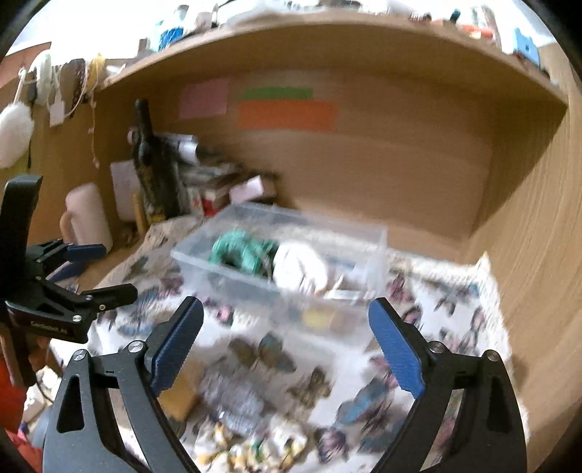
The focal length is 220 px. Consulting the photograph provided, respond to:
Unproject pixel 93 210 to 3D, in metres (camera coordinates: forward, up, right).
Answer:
(0.320, 0.061, -0.380)

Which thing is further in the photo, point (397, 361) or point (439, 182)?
point (439, 182)

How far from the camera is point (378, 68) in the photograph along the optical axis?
0.857 feet

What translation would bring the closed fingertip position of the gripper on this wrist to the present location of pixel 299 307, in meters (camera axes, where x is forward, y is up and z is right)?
(0.092, -0.031, 0.013)

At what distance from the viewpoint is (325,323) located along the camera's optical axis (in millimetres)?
220

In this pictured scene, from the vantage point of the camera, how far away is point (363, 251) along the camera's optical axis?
381 mm

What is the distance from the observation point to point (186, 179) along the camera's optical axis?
1.290ft

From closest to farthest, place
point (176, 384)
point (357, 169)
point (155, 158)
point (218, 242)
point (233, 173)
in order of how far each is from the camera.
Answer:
1. point (176, 384)
2. point (218, 242)
3. point (155, 158)
4. point (357, 169)
5. point (233, 173)

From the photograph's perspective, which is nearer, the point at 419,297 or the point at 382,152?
the point at 419,297

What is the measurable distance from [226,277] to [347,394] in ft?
0.591

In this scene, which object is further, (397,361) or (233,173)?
(233,173)

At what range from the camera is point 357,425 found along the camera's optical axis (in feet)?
0.461

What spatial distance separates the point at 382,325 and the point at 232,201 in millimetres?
391

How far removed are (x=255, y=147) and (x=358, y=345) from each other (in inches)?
16.27

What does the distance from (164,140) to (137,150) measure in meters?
0.056

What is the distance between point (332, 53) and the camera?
0.223 metres

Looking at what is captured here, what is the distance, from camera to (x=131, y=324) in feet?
0.762

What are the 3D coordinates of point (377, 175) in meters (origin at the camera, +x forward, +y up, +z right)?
(0.385, 0.124, 0.174)

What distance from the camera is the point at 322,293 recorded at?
0.214 m

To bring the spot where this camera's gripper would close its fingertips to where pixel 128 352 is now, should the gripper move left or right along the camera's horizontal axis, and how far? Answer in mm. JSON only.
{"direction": "left", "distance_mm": 57}

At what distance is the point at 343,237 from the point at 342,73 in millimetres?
294

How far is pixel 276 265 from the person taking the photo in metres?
0.254

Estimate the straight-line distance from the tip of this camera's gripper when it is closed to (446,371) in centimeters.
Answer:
9.5

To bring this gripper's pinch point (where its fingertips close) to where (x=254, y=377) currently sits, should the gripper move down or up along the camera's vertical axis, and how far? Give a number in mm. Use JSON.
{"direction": "down", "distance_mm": 103}

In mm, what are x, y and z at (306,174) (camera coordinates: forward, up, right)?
(437, 135, 42)

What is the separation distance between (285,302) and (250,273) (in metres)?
0.062

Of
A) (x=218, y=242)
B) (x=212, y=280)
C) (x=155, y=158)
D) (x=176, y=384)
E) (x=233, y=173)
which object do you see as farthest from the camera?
(x=233, y=173)
